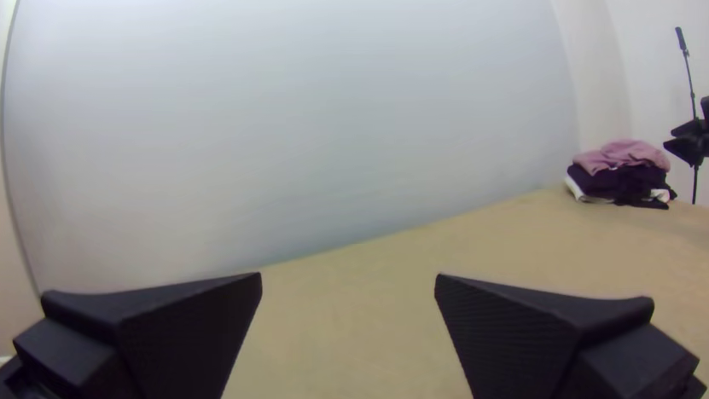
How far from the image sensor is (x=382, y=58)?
1.992 feet

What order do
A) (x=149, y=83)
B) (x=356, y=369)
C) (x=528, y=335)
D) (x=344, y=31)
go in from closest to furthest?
1. (x=528, y=335)
2. (x=356, y=369)
3. (x=149, y=83)
4. (x=344, y=31)

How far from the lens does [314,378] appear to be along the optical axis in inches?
9.58

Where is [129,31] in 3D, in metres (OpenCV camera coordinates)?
(-0.459, -0.351, 0.396)

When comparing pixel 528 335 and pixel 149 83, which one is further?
pixel 149 83

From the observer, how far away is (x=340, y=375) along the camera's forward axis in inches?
9.61

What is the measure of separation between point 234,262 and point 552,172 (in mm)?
1038

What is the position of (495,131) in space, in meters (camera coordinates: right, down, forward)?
(0.400, -0.194, 0.755)

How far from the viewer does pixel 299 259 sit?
0.55m

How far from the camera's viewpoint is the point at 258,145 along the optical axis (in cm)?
54.2

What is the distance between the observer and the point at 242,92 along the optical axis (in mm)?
516

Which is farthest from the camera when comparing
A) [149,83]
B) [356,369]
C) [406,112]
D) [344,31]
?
[406,112]

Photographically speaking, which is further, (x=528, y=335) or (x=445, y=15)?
(x=445, y=15)

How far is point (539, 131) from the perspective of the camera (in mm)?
835

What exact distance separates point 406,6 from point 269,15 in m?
0.34

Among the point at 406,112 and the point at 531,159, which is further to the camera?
the point at 531,159

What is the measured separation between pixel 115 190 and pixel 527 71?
118.3 cm

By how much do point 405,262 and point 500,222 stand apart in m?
0.25

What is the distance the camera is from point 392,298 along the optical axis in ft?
1.21

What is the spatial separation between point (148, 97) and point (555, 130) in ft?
3.99

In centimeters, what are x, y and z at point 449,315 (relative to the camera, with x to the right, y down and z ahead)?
(3.4, 4.1, 9.5)

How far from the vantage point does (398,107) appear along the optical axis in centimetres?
63.7

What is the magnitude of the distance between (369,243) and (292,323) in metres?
0.27
